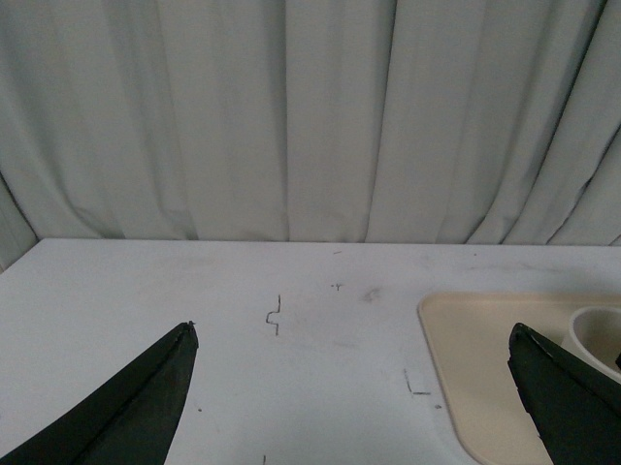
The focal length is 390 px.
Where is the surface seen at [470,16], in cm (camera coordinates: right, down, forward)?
(16.8, -23.2, 40.2)

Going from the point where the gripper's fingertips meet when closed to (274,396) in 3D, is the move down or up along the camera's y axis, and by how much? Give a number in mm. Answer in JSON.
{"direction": "down", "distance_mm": 130}

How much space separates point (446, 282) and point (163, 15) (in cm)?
46.7

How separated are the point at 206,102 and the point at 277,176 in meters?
0.130

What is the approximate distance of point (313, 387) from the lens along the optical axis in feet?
1.239

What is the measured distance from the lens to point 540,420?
0.288ft

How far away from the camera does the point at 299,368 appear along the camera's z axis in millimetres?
399

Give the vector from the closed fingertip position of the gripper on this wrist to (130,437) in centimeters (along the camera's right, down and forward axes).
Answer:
(-4.2, 1.6, -3.1)

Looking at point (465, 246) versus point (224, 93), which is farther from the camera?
point (465, 246)

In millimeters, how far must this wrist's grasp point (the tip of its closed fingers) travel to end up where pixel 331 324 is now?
363

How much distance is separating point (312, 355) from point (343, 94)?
0.297m

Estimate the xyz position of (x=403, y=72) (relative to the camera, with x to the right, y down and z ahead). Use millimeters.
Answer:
(104, -185, 430)

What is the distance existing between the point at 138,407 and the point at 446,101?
0.468 metres

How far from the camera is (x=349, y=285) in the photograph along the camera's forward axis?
517 mm

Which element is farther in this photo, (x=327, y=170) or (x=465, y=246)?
(x=465, y=246)

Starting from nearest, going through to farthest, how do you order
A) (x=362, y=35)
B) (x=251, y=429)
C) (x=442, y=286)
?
1. (x=251, y=429)
2. (x=362, y=35)
3. (x=442, y=286)

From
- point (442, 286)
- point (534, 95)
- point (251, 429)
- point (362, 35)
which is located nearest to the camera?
point (251, 429)

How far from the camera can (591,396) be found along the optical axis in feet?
0.243

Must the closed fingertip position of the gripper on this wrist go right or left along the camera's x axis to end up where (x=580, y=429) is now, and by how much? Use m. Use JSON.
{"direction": "right", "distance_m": 0.046}

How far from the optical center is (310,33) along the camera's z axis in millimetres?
412

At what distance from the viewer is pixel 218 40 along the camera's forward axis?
0.421m

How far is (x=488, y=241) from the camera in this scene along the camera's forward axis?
600mm

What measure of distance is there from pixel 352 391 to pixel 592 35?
466 millimetres

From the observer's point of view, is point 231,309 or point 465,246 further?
point 465,246

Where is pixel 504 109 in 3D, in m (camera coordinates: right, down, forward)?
(0.237, -0.157, 0.469)

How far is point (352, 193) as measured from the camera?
0.534m

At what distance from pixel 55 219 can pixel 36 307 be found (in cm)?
16.6
